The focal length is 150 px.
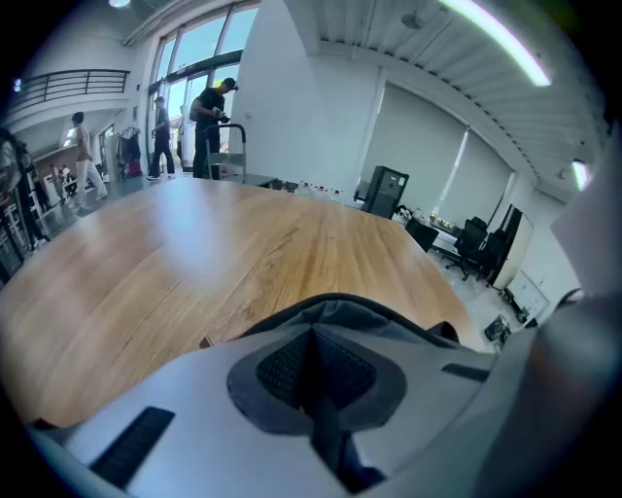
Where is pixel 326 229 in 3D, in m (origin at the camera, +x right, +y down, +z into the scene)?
(0.038, -0.051, 0.333)

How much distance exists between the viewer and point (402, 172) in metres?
2.178

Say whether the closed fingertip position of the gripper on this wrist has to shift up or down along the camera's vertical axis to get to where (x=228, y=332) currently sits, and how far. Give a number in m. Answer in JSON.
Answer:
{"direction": "down", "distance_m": 0.022}

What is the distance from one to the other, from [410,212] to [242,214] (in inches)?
117.14

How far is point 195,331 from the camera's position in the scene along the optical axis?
0.108 m

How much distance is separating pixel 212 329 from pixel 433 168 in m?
3.446

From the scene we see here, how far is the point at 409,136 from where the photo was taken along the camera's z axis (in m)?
1.829

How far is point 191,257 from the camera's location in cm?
18.0

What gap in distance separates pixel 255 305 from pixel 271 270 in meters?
0.057

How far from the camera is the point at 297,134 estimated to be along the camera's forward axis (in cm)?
199.0

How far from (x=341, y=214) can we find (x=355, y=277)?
10.92 inches

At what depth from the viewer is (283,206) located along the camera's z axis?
1.307 feet

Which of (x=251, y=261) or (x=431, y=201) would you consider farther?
(x=431, y=201)

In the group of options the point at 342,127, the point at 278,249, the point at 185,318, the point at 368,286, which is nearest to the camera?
the point at 185,318

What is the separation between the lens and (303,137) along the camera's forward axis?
6.589 feet

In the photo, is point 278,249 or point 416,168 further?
point 416,168

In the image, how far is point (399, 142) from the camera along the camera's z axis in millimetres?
1919

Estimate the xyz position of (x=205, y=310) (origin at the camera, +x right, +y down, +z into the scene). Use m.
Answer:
(-0.108, 0.062, 0.127)

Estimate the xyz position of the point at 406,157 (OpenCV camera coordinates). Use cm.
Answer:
(169.6, -164.8, 202.4)

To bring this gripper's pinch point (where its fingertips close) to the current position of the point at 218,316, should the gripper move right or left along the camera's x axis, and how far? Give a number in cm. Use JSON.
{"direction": "left", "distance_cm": 10.0}

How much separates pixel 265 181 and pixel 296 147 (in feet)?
2.660

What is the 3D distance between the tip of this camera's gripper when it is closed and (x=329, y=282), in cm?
8.9

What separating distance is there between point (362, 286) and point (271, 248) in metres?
0.152

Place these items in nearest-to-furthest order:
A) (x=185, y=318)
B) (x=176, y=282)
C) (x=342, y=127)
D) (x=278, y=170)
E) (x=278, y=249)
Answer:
(x=185, y=318) → (x=176, y=282) → (x=278, y=249) → (x=342, y=127) → (x=278, y=170)

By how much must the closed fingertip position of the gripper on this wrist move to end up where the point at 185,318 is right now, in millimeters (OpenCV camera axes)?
(-133, 14, 3)

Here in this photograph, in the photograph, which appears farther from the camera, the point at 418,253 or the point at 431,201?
the point at 431,201

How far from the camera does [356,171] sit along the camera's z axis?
86.71 inches
